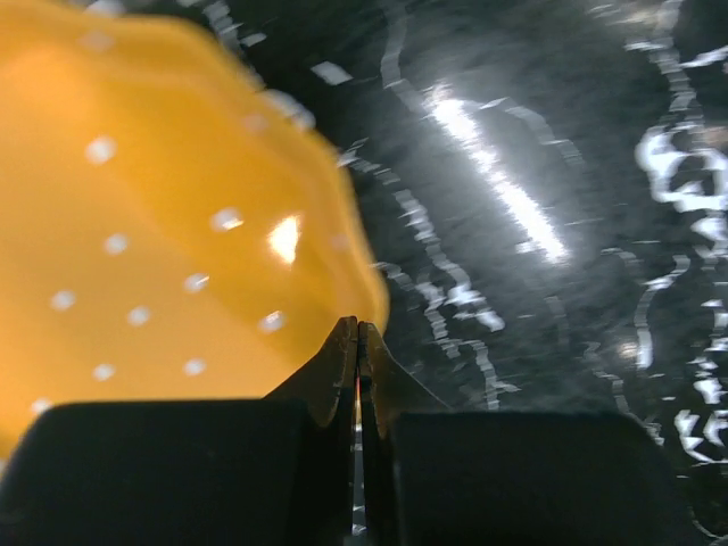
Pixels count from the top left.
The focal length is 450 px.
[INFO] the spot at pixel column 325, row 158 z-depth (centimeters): 13.5
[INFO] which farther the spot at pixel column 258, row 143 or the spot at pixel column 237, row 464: spot at pixel column 258, row 143
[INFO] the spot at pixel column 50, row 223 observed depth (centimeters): 15.5
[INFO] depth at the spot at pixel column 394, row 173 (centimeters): 16.0
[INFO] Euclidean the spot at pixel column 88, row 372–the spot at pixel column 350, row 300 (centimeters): 11.0
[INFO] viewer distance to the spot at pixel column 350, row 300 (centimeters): 16.0
